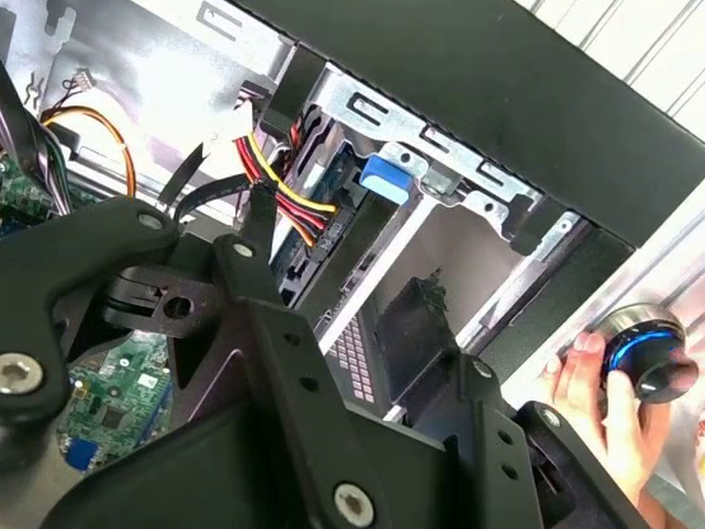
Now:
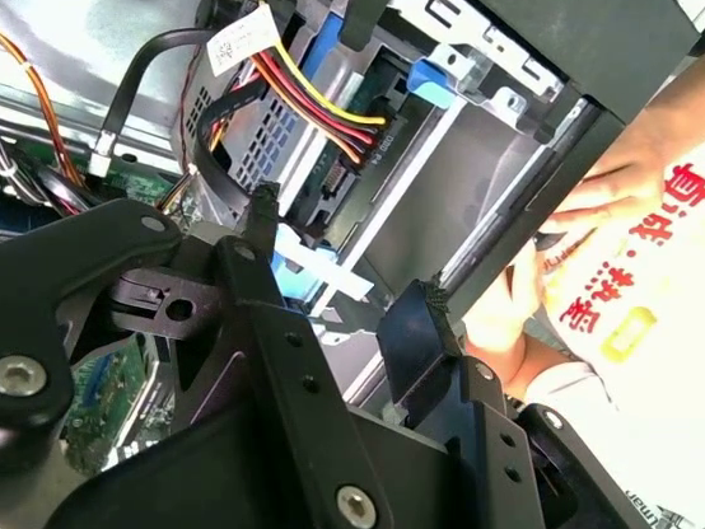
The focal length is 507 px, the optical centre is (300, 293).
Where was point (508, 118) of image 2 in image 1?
[492, 225]
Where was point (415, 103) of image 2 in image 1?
[375, 198]
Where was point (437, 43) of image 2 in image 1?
[385, 142]
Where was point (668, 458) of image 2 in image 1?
out of view
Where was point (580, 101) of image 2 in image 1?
[568, 214]
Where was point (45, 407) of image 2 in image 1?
on the gripper
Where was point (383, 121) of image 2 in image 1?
[333, 209]
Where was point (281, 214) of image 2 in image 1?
hidden
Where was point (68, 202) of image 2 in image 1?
hidden
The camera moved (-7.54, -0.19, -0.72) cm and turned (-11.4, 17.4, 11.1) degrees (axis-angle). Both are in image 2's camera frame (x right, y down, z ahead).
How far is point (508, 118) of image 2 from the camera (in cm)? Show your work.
In image 1: (492, 225)
Lens distortion: small
Corrected for the turn = (492, 225) rotated by (11.4, -17.4, -11.1) degrees = (310, 104)
Parallax in x = 310 - 508 = -198 px
Pixels from centre = 310 - 300 = 10 px
Depth = (focal length × move right - pixels from centre × move ahead) / parallax = (507 × (-7.54) - 10 × (-0.72)) / (-198) = (-3822.78 - (-7.2)) / (-198) = -3815.58 / (-198) = 19.3 cm
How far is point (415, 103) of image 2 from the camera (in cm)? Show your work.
In image 1: (375, 198)
Lens distortion: small
Corrected for the turn = (375, 198) rotated by (11.4, -17.4, -11.1) degrees = (189, 88)
Parallax in x = 189 - 415 = -226 px
Pixels from centre = 189 - 300 = -111 px
Depth = (focal length × move right - pixels from centre × move ahead) / parallax = (507 × (-7.54) - (-111) × (-0.72)) / (-226) = (-3822.78 - 79.92) / (-226) = -3902.7 / (-226) = 17.3 cm
